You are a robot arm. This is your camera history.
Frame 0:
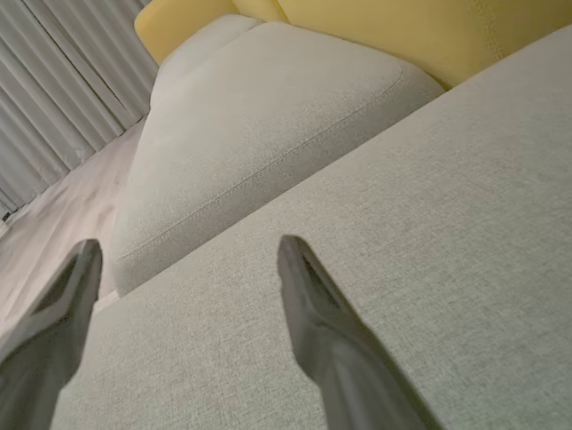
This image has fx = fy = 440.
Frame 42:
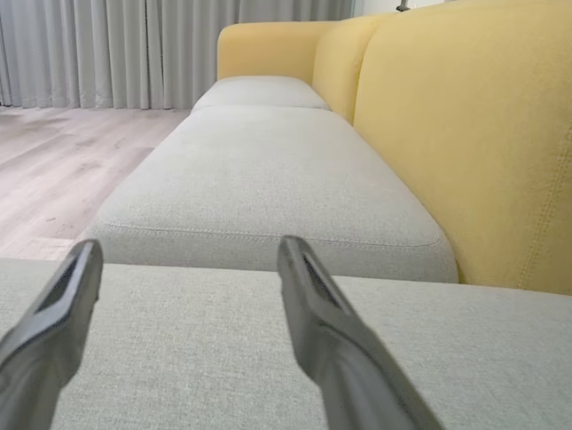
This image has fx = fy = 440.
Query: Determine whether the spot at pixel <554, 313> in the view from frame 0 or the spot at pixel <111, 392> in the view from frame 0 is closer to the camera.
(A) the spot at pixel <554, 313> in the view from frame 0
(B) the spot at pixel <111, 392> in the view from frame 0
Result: (A)
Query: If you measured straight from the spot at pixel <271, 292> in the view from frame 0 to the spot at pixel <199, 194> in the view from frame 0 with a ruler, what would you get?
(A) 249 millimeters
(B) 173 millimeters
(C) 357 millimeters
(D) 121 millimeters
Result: (C)
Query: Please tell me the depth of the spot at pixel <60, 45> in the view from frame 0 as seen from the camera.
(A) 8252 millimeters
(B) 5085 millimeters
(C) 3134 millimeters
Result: (C)
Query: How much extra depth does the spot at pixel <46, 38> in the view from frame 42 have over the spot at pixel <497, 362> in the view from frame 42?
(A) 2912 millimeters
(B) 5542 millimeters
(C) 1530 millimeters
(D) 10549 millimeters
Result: (A)
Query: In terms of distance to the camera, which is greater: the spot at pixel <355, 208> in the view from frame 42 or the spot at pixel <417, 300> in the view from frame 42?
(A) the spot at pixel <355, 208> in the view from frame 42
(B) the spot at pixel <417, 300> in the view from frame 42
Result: (A)
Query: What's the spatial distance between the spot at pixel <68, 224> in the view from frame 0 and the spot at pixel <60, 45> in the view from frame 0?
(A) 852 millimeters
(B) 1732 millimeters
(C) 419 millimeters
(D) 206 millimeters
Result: (B)
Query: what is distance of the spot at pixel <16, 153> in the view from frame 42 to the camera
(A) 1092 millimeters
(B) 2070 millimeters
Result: (B)
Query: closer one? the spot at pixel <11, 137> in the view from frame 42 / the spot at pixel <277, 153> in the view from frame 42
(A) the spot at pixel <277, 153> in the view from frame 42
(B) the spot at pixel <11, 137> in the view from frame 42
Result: (A)
